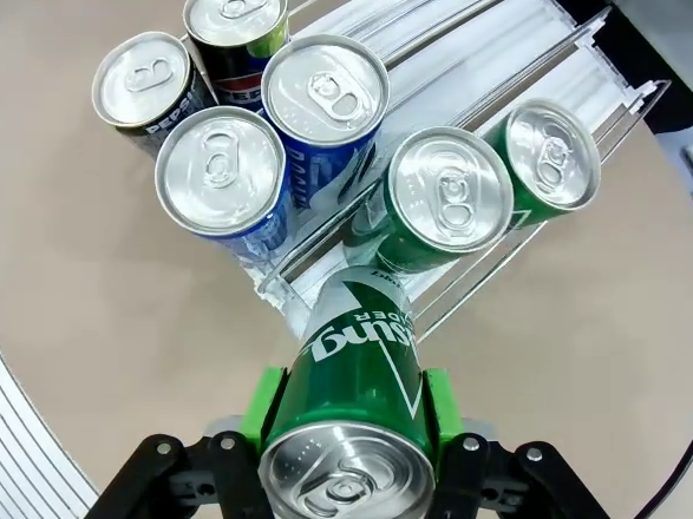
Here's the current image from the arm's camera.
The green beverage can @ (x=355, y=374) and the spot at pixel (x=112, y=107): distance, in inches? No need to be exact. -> 6 inches.
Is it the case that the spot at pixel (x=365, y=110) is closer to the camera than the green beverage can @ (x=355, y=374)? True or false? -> False.
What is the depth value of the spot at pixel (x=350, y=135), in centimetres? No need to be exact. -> 16 centimetres.
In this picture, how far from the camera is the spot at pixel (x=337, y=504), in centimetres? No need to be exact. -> 10 centimetres.
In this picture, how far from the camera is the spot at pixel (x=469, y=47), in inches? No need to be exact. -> 12 inches.
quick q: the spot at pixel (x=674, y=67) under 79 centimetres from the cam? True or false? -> True.
